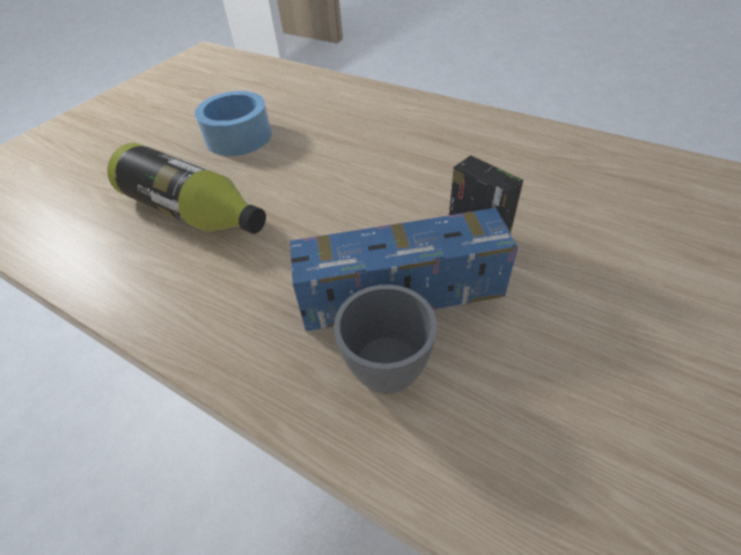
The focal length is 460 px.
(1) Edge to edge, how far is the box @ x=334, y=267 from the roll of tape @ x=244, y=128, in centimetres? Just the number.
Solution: 28.1
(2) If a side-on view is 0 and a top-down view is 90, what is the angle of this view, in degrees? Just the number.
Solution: 48
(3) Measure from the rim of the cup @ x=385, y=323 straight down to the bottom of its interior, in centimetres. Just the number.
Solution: 5.8
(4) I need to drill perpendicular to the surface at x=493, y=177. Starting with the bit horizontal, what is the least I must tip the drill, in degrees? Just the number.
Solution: 89
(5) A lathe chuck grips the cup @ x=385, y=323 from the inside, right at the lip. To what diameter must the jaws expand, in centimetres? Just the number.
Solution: 7.3
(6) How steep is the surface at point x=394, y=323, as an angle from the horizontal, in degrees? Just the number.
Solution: 76
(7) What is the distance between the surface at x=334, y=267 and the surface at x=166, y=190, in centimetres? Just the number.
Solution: 24.5
